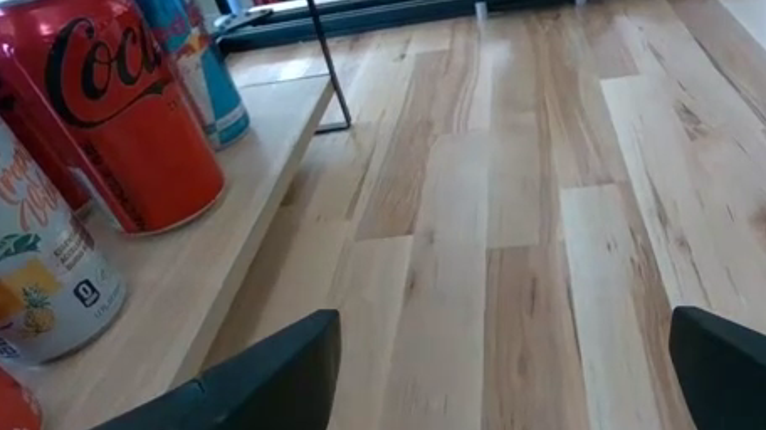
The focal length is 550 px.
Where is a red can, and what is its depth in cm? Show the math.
Pixel: (66, 41)
Edges: (64, 123), (158, 49)
Apparent size = sqrt((158 - 64)^2 + (123 - 49)^2) = 120 px
True size: about 5.3 cm
Distance from the camera = focal length * true size / apparent size = 550 * 5.3 / 120 = 24.3 cm
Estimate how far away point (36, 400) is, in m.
0.203
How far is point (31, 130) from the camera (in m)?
0.261
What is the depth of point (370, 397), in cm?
24.4
